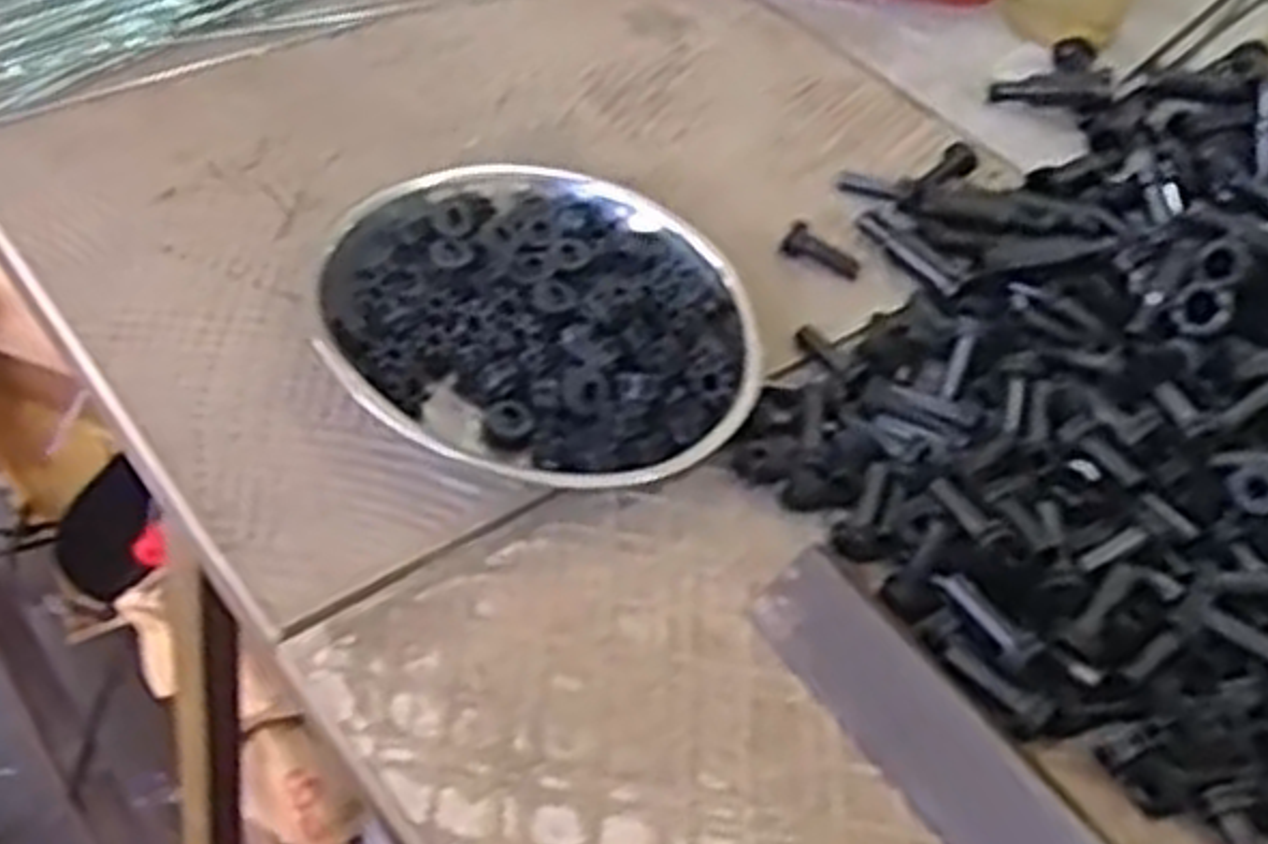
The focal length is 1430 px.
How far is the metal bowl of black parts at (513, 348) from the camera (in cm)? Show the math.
Endpoints: (316, 334), (759, 334)
Actual span ≈ 18.9 cm
Span in pixels = 759 − 316 = 443 px
Distance = focal length × actual span ÷ span in pixels = 1430 × 18.9 ÷ 443 = 61.0 cm
